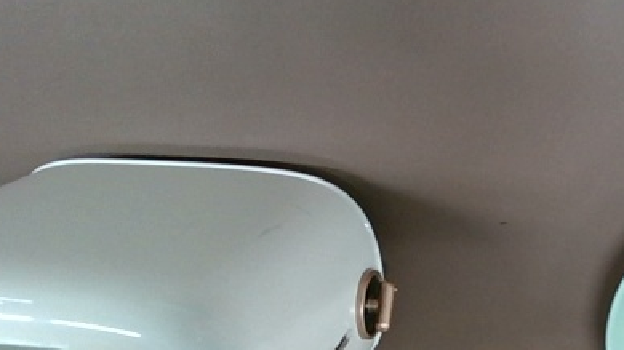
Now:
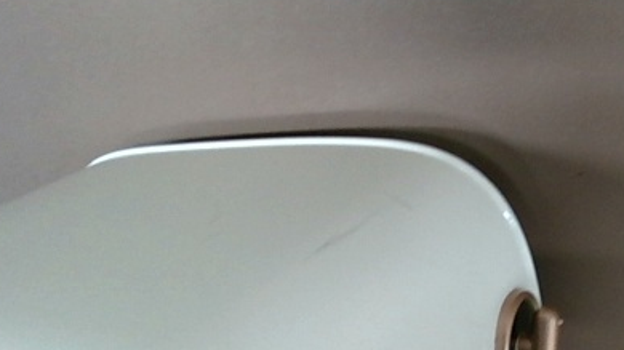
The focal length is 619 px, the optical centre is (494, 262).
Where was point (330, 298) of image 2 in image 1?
[261, 261]
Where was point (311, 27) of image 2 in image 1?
[242, 91]
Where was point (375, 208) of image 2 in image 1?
[282, 215]
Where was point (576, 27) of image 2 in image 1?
[410, 125]
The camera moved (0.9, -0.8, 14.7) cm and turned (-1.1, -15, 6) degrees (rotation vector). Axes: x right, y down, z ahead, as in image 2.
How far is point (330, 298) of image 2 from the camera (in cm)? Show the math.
In image 1: (261, 261)
Lens distortion: small
Without the rotation = (261, 261) rotated by (1.1, 15, -6) degrees = (433, 264)
Parallax in x = 433 − 330 = 103 px
Pixels from centre = 433 − 494 = -61 px
Depth = (focal length × move right − pixels from centre × move ahead) ÷ parallax = (619 × 0.9 − (-61) × 14.7) ÷ 103 = (557.1 − (-896.7)) ÷ 103 = 1453.8 ÷ 103 = 14.1 cm
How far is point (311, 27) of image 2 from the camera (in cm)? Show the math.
In image 1: (242, 91)
Lens distortion: small
Without the rotation = (242, 91) rotated by (1.1, 15, -6) degrees = (400, 108)
Parallax in x = 400 − 311 = 89 px
Pixels from centre = 400 − 494 = -94 px
Depth = (focal length × move right − pixels from centre × move ahead) ÷ parallax = (619 × 0.9 − (-94) × 14.7) ÷ 89 = (557.1 − (-1381.8)) ÷ 89 = 1938.9 ÷ 89 = 21.8 cm
